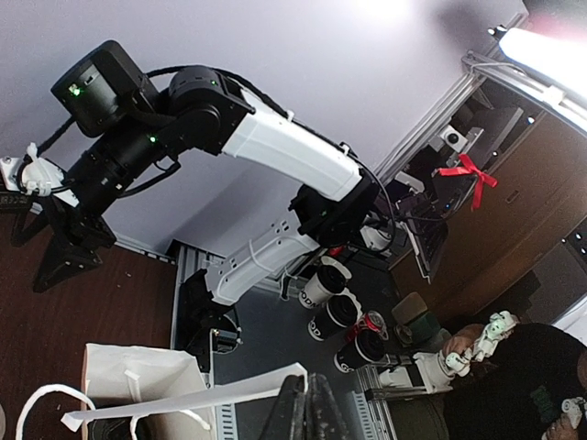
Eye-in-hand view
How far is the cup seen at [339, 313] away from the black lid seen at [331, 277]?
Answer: 11.2 centimeters
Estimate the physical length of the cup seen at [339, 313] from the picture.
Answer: 13.6 centimeters
